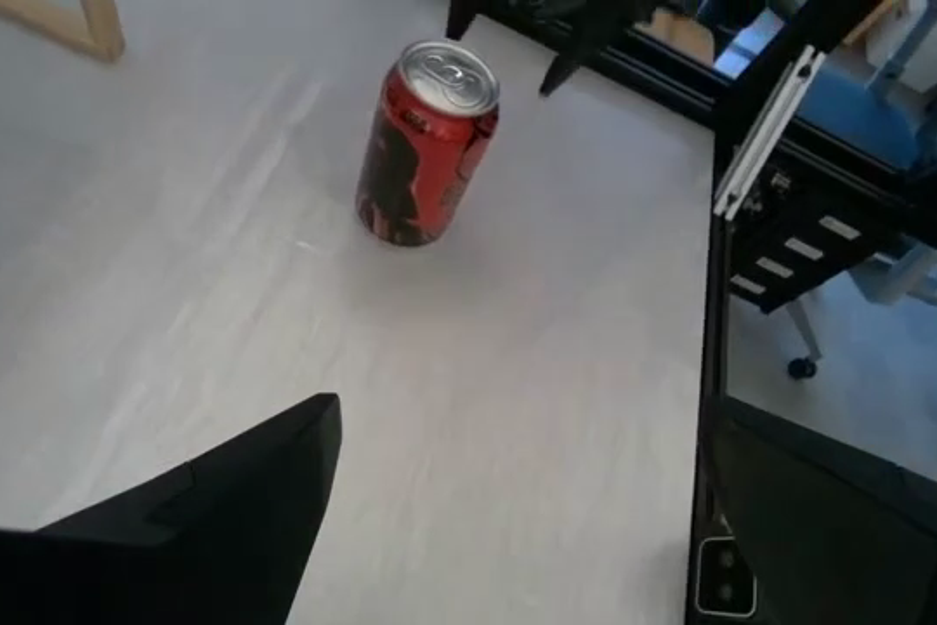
In the gripper frame, what is the left/right and up/down move toward the can?
A. left 2.7 cm; up 5.5 cm
B. right 2.7 cm; down 5.5 cm
C. right 2.7 cm; up 5.5 cm
D. left 2.7 cm; down 5.5 cm

A

Suppose you drive the end effector forward by 31 cm. Would you still come up short of the can?
A. No
B. Yes

A

